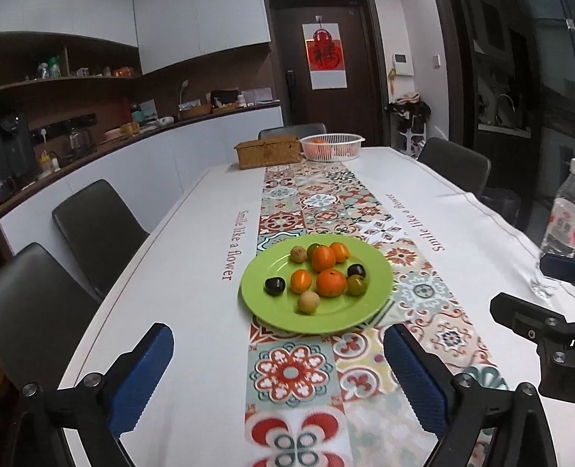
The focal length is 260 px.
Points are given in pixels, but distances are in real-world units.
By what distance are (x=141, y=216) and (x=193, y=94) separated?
4.049 ft

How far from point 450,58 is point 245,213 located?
6.216 ft

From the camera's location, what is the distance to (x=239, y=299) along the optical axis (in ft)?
1.227

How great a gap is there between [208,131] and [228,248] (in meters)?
1.626

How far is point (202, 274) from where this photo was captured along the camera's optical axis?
44.2cm

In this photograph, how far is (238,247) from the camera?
508 mm

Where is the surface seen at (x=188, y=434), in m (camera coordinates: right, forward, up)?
(-0.099, 0.193, -0.203)

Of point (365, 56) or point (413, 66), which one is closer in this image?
point (413, 66)

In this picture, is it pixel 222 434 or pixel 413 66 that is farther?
pixel 413 66

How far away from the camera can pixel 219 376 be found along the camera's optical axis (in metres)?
0.259

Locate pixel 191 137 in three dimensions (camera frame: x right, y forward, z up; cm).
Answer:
(-73.8, 183.7, 75.2)

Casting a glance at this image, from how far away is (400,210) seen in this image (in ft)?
1.849

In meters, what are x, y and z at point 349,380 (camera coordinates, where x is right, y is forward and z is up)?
(0.067, 0.238, -0.154)

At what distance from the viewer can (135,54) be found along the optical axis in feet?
4.792

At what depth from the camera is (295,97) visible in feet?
7.080

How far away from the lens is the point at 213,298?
1.257ft

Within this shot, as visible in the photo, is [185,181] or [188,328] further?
[185,181]

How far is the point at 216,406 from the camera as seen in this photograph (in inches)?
8.80

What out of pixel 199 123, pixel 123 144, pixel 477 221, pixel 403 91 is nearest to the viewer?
pixel 477 221

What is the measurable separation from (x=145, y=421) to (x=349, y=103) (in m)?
2.569

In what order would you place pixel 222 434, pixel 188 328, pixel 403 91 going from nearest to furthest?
pixel 222 434 → pixel 188 328 → pixel 403 91

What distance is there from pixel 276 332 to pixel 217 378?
0.094 metres

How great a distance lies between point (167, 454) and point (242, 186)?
0.773 m
